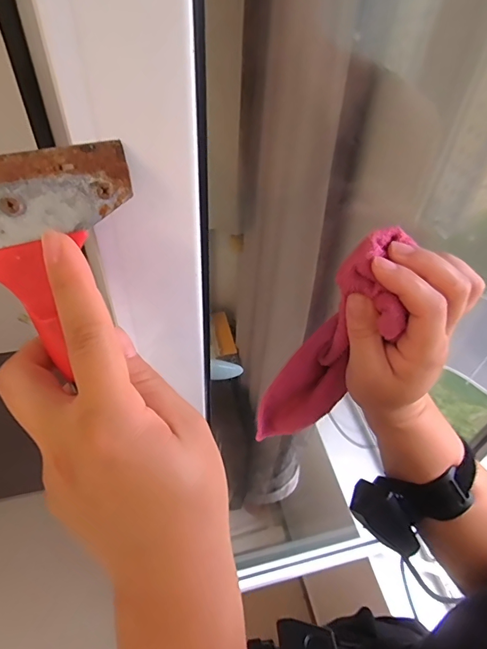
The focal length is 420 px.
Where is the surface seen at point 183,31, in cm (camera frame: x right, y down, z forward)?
(-2.1, -10.4, 14.9)

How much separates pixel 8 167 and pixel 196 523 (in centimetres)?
15.8

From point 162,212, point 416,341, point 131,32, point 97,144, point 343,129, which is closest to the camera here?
point 131,32

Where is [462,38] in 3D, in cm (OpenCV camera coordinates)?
(38.9, -50.8, 74.7)

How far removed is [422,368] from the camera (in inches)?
10.50

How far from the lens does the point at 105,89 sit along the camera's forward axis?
15.6 cm

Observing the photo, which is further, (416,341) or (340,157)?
(340,157)

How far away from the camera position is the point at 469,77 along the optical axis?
0.790 m

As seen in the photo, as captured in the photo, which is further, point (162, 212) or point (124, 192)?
point (162, 212)

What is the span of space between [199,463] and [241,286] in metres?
1.199

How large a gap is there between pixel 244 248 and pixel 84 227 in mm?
1066

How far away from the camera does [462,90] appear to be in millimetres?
803

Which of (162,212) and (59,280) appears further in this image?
(162,212)

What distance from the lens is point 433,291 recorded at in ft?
0.804

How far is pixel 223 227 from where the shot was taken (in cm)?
122.3

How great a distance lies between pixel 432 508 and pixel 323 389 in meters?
0.131

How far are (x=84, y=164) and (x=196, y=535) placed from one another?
0.155 metres

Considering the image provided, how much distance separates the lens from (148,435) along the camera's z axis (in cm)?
16.0

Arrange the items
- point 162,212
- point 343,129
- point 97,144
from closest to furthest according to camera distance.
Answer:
1. point 97,144
2. point 162,212
3. point 343,129

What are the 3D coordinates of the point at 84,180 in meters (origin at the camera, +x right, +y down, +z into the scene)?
(-0.064, -0.058, 0.170)

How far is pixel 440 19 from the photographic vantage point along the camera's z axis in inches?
28.10

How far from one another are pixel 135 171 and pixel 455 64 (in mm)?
847

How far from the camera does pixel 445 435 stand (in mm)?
337
